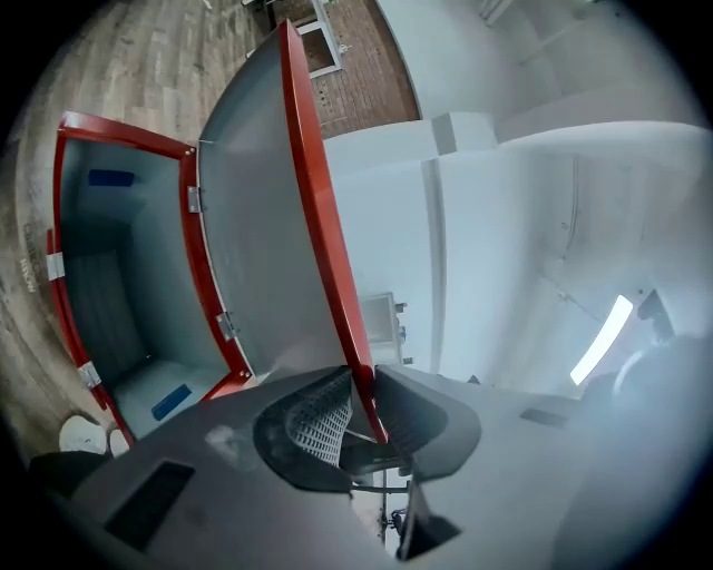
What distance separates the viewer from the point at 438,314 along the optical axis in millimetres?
2356

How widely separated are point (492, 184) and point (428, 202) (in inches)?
32.71

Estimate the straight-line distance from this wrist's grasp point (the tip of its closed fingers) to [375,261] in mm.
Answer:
1964

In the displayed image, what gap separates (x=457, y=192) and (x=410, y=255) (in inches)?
34.93

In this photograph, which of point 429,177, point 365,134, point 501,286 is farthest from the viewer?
point 501,286

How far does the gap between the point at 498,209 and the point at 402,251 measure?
4.235 ft

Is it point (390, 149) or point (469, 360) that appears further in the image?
point (469, 360)

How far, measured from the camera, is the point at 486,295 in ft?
6.667

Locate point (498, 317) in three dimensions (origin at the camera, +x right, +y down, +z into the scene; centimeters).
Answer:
(223.8, 54.9, 223.7)

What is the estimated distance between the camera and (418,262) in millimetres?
2012

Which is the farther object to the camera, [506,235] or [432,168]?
[506,235]

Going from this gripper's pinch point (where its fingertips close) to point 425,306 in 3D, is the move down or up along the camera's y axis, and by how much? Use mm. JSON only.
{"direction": "down", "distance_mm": 274}

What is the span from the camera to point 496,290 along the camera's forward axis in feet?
6.579

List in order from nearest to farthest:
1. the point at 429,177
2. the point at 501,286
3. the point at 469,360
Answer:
the point at 429,177 → the point at 501,286 → the point at 469,360

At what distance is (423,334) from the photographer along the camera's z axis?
100.21 inches

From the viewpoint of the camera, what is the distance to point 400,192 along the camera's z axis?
5.483ft

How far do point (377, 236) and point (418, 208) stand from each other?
0.565m

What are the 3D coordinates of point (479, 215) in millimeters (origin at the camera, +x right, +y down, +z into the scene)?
(1359, -777, 1596)

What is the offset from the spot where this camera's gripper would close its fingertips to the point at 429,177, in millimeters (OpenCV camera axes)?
(722, -1164, 1404)

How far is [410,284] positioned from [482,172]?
1.594 meters

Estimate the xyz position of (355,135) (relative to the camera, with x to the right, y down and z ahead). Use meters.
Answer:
(-0.034, -1.453, 1.329)

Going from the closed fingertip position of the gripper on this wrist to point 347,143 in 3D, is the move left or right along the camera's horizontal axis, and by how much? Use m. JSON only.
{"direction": "left", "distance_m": 0.129}

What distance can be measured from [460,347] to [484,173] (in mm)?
2558

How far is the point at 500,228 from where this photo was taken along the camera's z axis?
1.658 metres

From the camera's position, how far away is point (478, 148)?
124.3 cm

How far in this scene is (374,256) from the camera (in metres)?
2.013

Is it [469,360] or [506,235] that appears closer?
[506,235]
